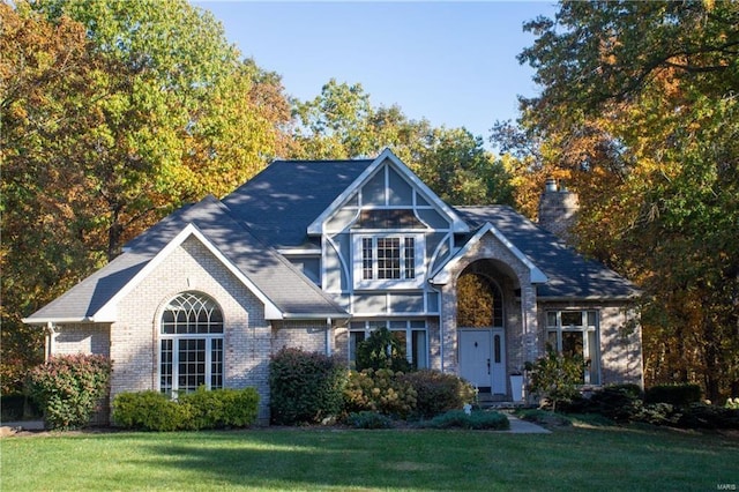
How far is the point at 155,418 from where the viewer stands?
2125cm

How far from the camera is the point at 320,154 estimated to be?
5069 centimetres

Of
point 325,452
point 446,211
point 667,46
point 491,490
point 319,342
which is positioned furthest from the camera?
point 446,211

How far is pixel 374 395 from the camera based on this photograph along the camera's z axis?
22.7 metres

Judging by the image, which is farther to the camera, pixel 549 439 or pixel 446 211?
pixel 446 211

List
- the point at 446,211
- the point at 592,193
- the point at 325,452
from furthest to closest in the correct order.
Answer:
the point at 592,193 > the point at 446,211 > the point at 325,452

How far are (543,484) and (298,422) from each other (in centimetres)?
973

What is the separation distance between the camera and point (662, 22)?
20.0 metres

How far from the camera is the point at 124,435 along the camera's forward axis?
64.3ft

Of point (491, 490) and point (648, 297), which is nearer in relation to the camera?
point (491, 490)

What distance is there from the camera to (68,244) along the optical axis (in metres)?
27.8

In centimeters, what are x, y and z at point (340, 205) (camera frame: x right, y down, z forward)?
(-94, -132, 2883)

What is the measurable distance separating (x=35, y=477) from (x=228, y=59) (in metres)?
29.3

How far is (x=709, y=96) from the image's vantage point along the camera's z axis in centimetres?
2219

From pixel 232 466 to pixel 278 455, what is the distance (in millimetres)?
1337

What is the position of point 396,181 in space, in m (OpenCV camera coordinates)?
(0.88, -2.08, 29.22)

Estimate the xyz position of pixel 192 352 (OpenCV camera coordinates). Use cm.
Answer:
(-457, 275, 2317)

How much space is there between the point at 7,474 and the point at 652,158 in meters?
17.0

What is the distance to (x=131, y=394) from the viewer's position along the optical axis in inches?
852

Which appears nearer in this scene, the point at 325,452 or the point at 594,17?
the point at 325,452

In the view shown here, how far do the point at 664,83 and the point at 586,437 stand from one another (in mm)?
11008

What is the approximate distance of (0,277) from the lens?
96.0 feet

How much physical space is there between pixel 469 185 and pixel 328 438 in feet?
99.6
